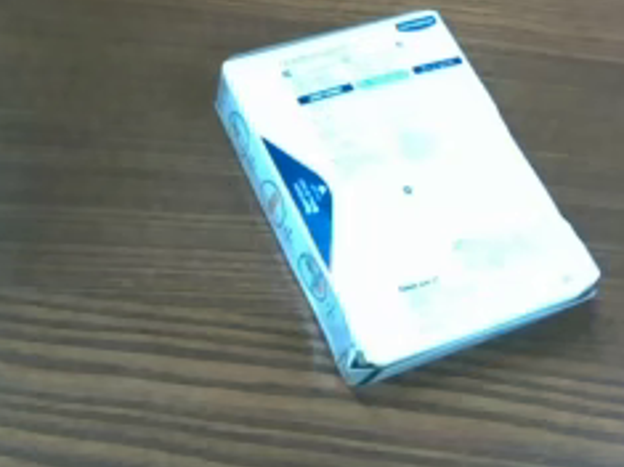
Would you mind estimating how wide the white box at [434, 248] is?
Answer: From the image, the width of the white box at [434, 248] is estimated at 8.0 cm.
